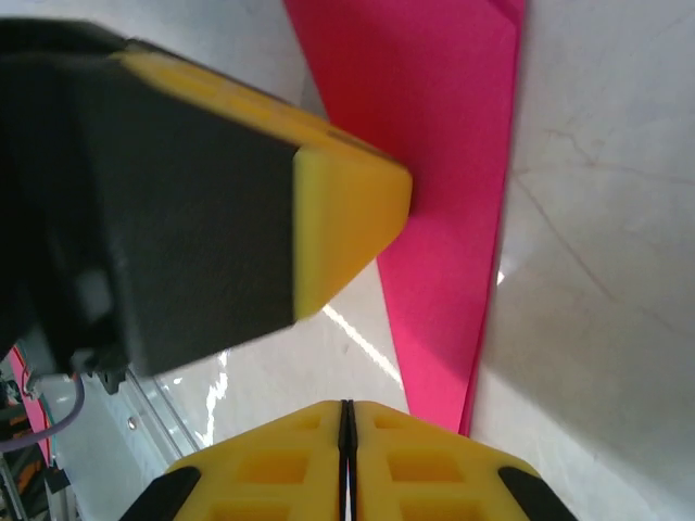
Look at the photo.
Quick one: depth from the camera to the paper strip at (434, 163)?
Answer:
98 mm
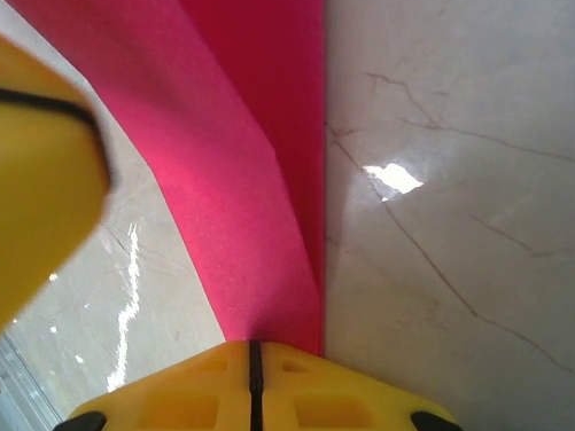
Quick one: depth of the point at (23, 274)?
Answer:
49 mm
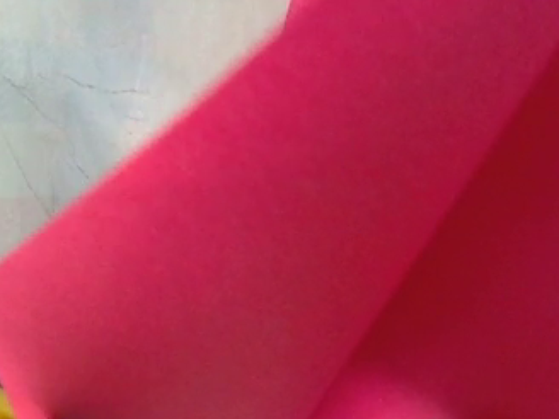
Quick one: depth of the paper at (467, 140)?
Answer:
90 mm
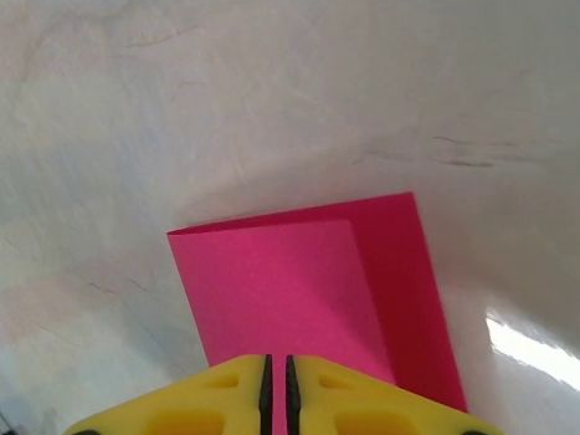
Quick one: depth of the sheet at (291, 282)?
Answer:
128 mm
